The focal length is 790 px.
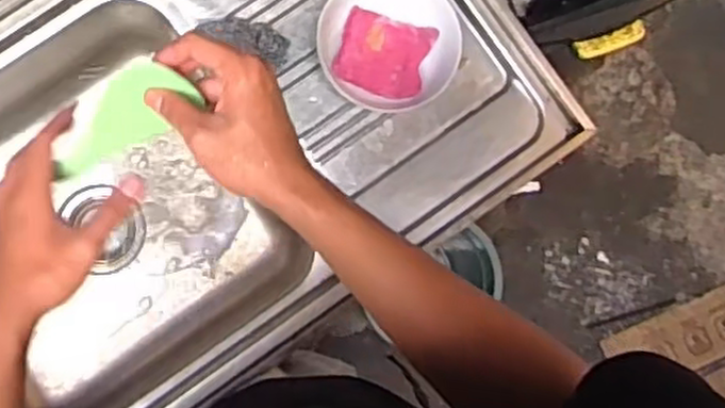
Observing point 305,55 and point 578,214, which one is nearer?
point 305,55

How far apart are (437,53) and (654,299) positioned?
1.110 meters

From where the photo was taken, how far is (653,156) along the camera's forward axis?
176.4cm

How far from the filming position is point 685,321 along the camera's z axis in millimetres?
1766

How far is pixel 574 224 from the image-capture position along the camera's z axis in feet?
5.609

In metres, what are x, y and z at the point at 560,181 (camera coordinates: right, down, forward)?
(0.396, -0.048, 1.688)

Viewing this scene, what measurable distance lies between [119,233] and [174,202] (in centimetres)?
8.0

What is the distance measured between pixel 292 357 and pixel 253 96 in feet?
1.269

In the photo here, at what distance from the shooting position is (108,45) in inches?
36.22

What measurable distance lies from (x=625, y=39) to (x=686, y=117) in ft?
2.697

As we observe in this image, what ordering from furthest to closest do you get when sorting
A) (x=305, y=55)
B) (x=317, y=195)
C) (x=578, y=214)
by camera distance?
(x=578, y=214) > (x=305, y=55) > (x=317, y=195)

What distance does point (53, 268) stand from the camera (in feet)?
1.743

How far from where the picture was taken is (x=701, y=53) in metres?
1.825

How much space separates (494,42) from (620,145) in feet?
3.025

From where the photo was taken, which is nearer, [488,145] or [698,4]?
[488,145]

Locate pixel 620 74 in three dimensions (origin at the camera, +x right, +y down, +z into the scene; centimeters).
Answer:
(52.6, -27.3, 172.0)

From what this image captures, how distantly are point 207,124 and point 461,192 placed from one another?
1.422 feet

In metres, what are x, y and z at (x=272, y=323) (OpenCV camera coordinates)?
(-0.100, 0.128, 0.849)

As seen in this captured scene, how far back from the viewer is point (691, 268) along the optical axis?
176.8cm

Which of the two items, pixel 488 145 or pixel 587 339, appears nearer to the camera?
pixel 488 145

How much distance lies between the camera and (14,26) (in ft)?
2.580

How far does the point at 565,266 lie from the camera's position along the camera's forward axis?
5.570ft

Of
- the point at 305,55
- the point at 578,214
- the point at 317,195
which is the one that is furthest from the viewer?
the point at 578,214
